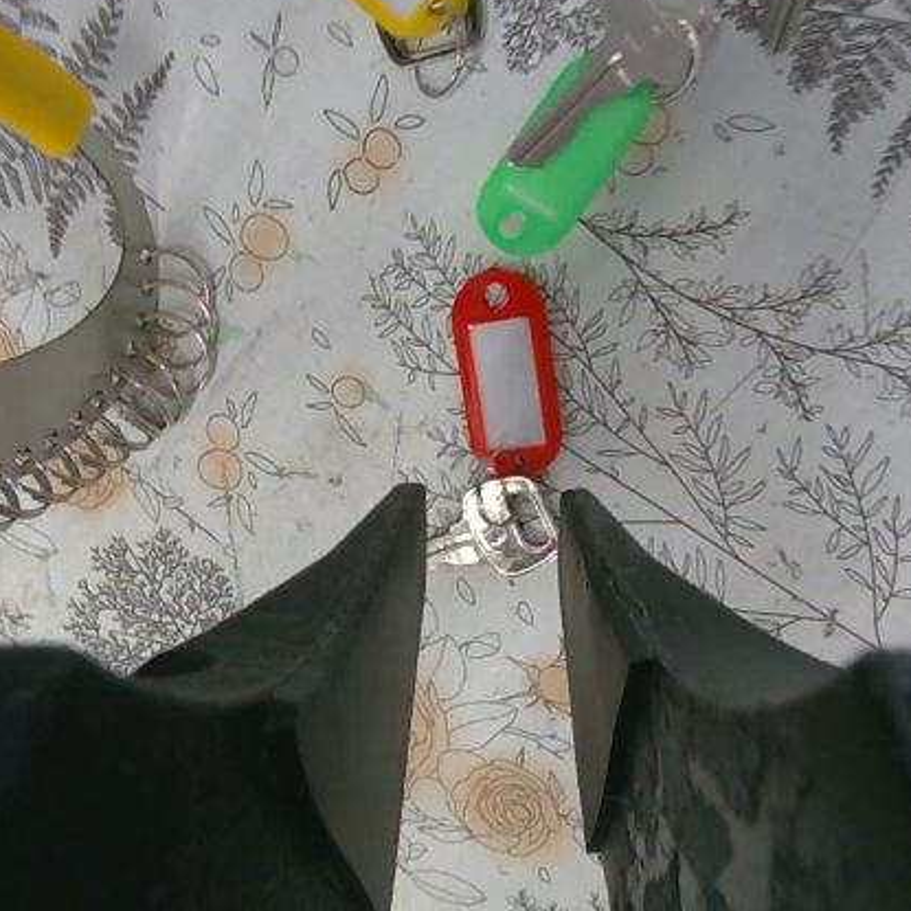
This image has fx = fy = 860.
Is the width of the red-tagged key greater than 2 inches?
No
From the red-tagged key @ (499, 310) to the green tag @ (527, 203): what is the 3D move in camera-relative left/right, up/down and forward/back? Answer in inches.
right 0.2, then up 0.8, then back 0.6
